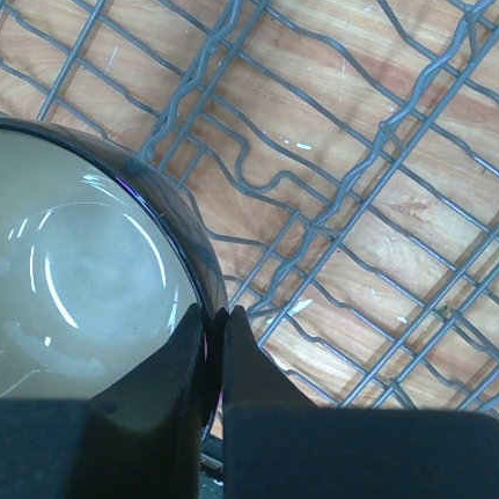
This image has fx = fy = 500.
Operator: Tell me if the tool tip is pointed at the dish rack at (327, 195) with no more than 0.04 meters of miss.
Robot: nope
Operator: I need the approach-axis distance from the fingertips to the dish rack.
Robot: ~0.142 meters
